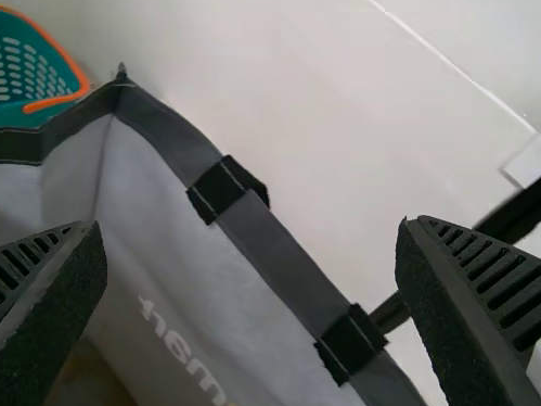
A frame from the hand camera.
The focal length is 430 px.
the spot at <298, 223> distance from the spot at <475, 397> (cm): 63.5
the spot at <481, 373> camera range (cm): 6.8
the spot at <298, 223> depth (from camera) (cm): 70.6
